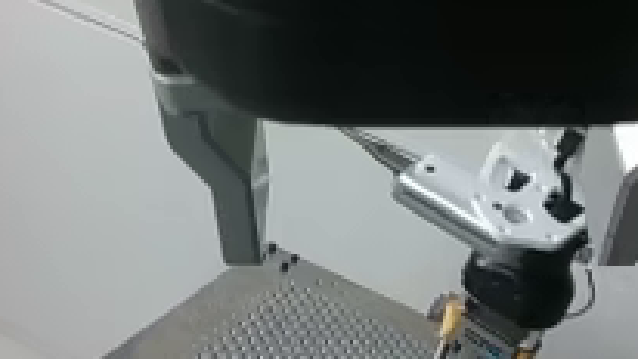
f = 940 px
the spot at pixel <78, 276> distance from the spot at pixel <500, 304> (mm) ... 1345
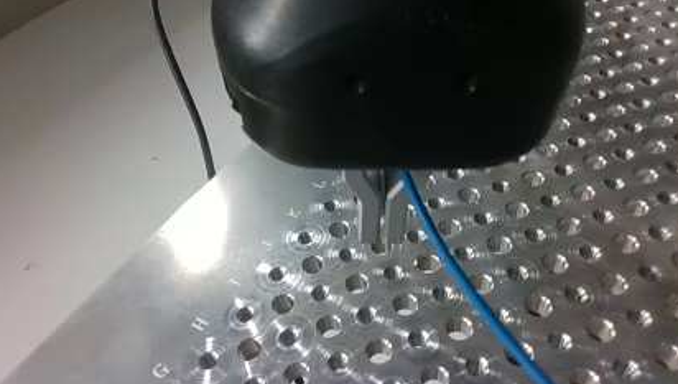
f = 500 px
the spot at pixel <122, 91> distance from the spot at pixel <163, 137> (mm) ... 336
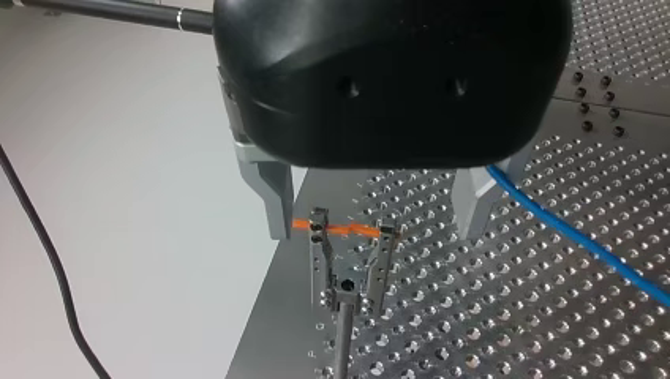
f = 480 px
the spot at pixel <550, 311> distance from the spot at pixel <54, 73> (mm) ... 578
